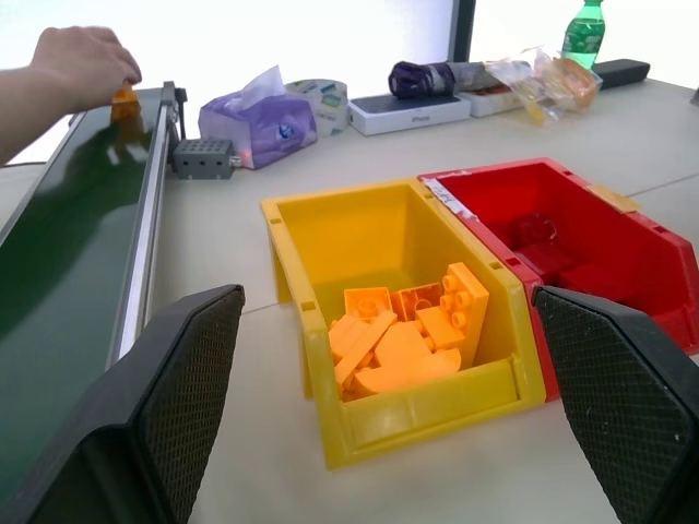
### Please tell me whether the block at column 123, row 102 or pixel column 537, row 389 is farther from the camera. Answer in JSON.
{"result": "block at column 123, row 102"}

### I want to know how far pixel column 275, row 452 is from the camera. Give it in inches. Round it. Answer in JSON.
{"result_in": 9}

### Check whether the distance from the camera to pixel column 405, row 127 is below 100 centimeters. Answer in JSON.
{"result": true}

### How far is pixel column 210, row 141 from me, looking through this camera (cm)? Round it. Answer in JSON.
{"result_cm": 50}

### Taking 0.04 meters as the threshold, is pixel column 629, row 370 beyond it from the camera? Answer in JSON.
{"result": true}

